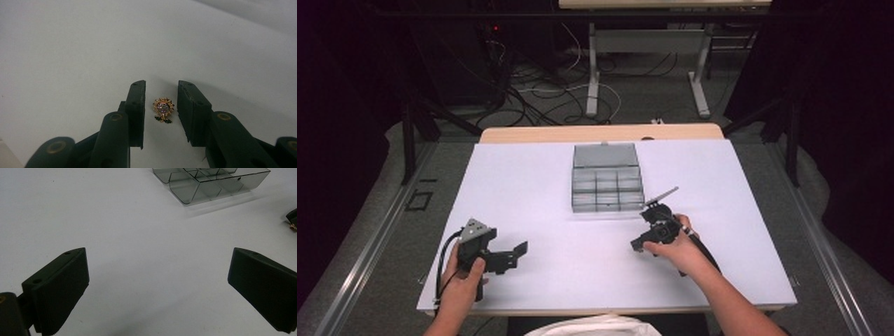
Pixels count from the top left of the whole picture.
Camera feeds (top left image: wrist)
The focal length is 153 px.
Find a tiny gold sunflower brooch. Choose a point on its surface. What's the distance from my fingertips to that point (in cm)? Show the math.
Where the fingertips would meet: at (160, 95), depth ≈ 11.2 cm
Tiny gold sunflower brooch: at (162, 108), depth ≈ 11.4 cm
Ahead = object depth - fingertip depth = 11.4 - 11.2 = 0.2 cm
Right of the fingertips ≈ 0.2 cm
Down from the fingertips ≈ 1.0 cm
Distance = sqrt(ahead^2 + right^2 + down^2) = sqrt(0.2^2 + 0.2^2 + 1.0^2) = 1.0 cm
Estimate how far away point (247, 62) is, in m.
0.102
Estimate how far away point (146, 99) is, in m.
0.122
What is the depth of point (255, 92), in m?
0.100
